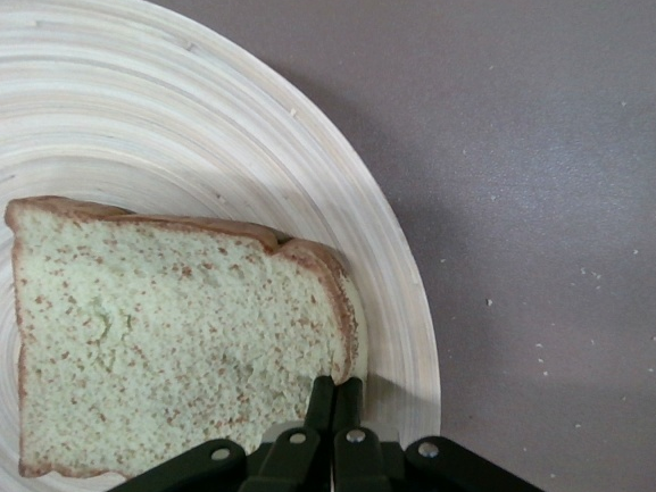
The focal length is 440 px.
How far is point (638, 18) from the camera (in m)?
0.172
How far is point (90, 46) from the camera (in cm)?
15.4
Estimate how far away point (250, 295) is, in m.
0.156
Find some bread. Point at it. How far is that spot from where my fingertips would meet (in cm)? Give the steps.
Where the fingertips would meet: pixel (337, 402), depth ≈ 16.4 cm
Bread: pixel (175, 334), depth ≈ 16.3 cm
Ahead = object depth - fingertip depth = 16.3 - 16.4 = -0.1 cm
Right of the fingertips ≈ -6.0 cm
Down from the fingertips ≈ -2.5 cm
Distance = sqrt(ahead^2 + right^2 + down^2) = sqrt((-0.1)^2 + (-6.0)^2 + (-2.5)^2) = 6.5 cm
